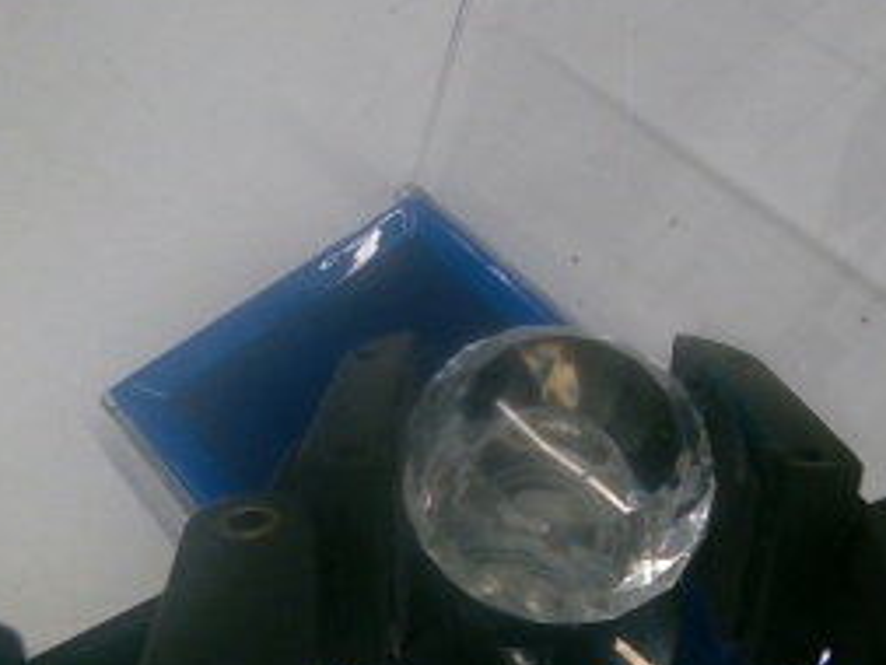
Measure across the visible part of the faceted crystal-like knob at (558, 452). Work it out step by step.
Real size ≈ 3.3 cm
Opposite edges: (558, 330), (558, 621)
Size in the image = 621 - 330 = 291 px
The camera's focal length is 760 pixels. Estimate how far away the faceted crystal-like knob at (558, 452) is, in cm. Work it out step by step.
Depth = focal length × real size / size in the image = 760 × 3.3 / 291 = 8.6 cm
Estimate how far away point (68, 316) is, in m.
0.184
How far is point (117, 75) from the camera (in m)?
0.229
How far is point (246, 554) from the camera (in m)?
0.067
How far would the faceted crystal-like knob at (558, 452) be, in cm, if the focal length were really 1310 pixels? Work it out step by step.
Depth = focal length × real size / size in the image = 1310 × 3.3 / 291 = 14.9 cm
